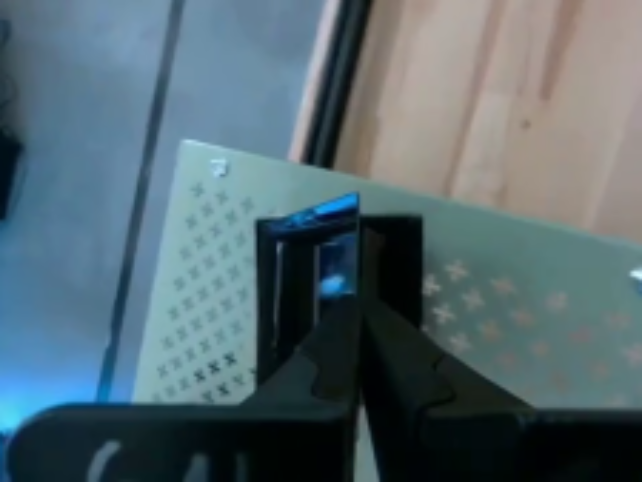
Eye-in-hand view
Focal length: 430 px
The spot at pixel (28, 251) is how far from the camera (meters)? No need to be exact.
about 2.3 meters
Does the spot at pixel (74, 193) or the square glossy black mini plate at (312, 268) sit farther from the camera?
the spot at pixel (74, 193)
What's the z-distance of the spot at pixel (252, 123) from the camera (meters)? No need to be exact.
about 1.5 meters
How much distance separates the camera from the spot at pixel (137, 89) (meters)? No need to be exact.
about 1.8 meters
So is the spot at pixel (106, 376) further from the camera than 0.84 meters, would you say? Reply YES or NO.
YES
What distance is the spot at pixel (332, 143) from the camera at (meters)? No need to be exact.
about 0.3 meters
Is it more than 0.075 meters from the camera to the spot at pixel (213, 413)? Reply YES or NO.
NO
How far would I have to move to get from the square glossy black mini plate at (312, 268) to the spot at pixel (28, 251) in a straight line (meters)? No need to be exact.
about 2.6 meters
